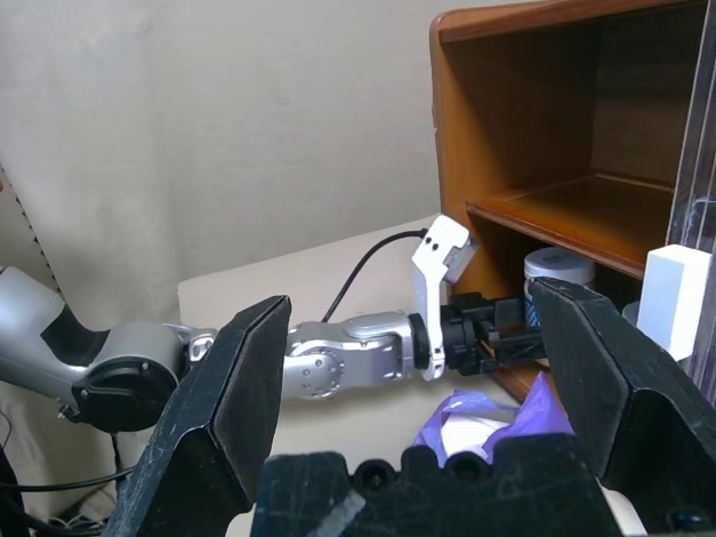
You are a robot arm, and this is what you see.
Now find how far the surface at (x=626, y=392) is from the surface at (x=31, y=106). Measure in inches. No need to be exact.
Straight line: 29 in.
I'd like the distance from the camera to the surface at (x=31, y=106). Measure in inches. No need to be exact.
Maybe 23 in.
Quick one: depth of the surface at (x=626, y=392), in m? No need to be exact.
The depth is 0.07 m.
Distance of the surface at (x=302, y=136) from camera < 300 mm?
no
